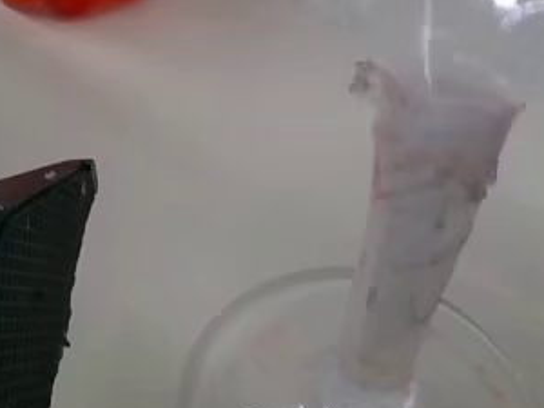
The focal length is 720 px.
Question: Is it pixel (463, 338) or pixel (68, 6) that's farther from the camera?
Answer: pixel (68, 6)

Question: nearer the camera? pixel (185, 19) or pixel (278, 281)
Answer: pixel (278, 281)

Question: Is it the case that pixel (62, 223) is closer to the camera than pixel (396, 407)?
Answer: yep

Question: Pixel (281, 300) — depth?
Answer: 15.8 cm

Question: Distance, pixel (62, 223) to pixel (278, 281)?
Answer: 7.8 cm

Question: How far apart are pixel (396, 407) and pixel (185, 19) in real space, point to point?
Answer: 16.3 cm

